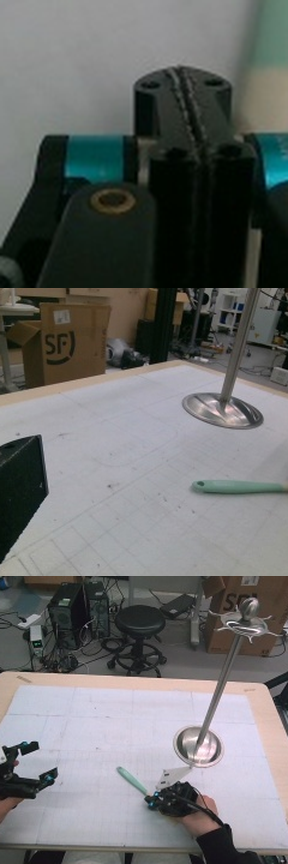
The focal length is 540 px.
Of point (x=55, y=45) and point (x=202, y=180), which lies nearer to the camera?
point (x=202, y=180)
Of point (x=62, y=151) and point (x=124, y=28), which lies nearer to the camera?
point (x=62, y=151)
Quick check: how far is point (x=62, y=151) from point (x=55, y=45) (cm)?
5
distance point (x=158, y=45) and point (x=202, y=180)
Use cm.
5
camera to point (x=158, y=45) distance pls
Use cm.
12
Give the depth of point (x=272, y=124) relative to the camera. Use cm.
11
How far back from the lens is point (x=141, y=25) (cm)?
12
